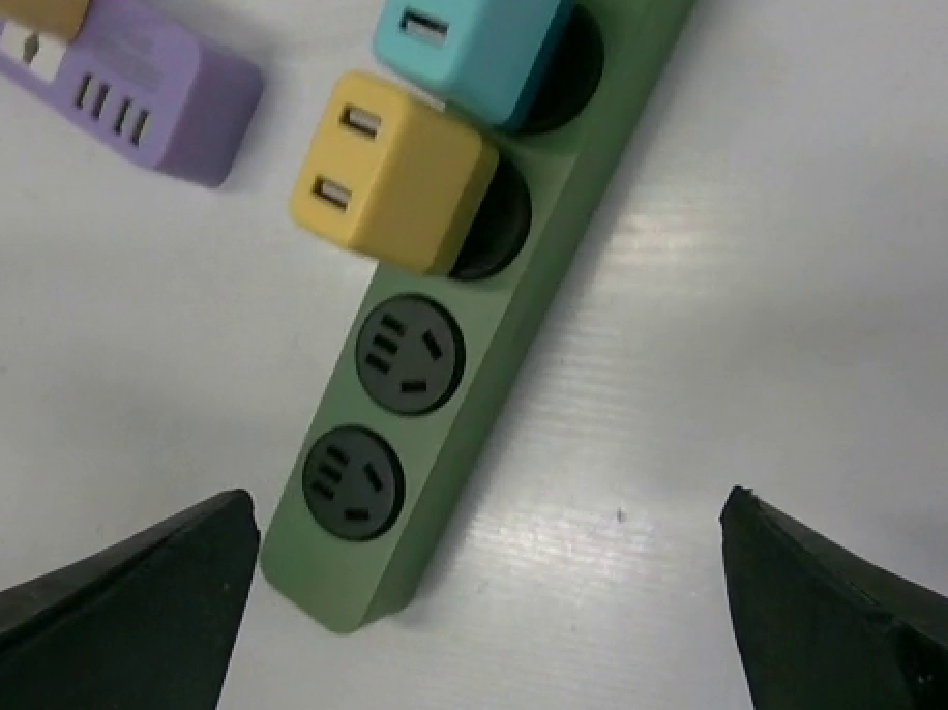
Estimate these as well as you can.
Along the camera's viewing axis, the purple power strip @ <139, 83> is 27.6 cm out.
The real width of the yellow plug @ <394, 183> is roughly 4.5 cm.
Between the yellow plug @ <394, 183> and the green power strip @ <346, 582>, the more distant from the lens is the green power strip.
